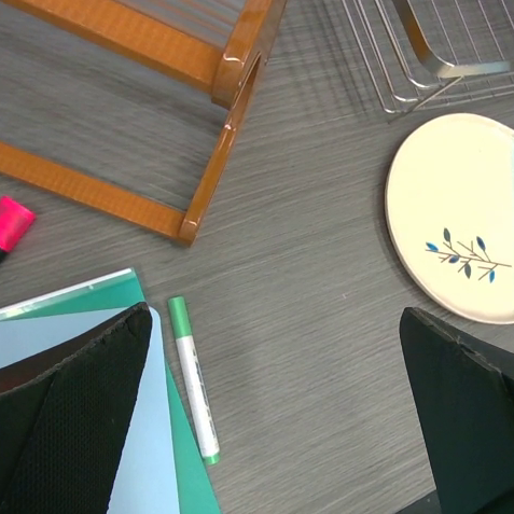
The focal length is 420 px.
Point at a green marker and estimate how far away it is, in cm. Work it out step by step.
Location: (203, 419)
Opposite edges: (174, 298), (213, 464)
Size in the image = sqrt((213 - 174)^2 + (464 - 298)^2) = 171 px
Real size: about 12.1 cm
Distance from the camera = focal length * real size / size in the image = 420 * 12.1 / 171 = 29.7 cm
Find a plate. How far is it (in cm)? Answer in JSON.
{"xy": [480, 218], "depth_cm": 40.1}
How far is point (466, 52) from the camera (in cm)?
45.2
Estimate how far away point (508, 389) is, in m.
0.08
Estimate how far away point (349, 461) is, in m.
0.33
